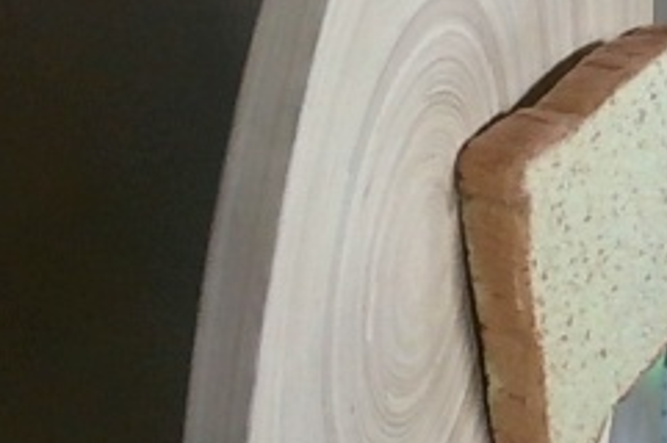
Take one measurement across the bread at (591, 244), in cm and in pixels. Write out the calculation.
Real size: about 11.4 cm
Edges: (585, 56), (598, 438)
Apparent size = sqrt((598 - 585)^2 + (438 - 56)^2) = 382 px
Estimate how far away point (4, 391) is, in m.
0.211
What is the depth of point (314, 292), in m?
0.192
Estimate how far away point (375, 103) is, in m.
0.214
